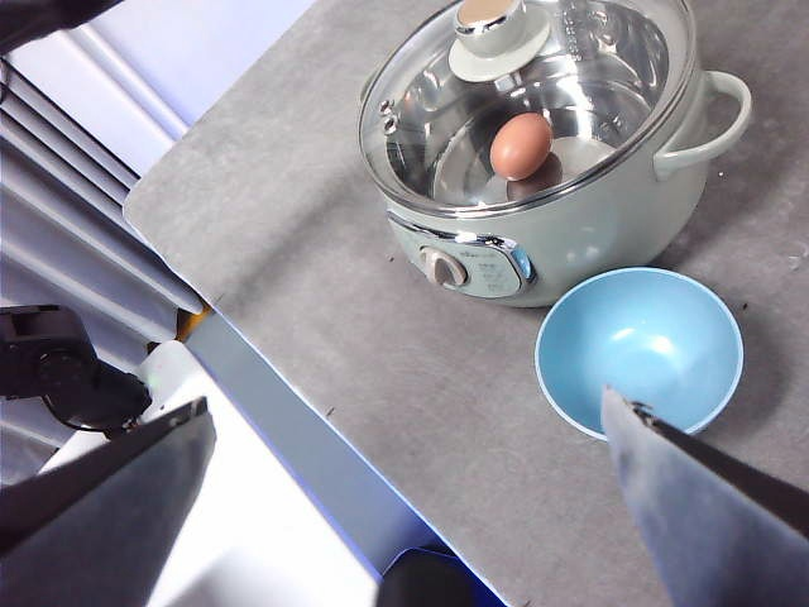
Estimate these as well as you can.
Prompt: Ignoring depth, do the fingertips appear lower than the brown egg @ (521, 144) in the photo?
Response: yes

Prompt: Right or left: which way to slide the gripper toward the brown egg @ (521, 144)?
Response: right

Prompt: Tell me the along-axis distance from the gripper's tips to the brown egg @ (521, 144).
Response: 33.7 cm

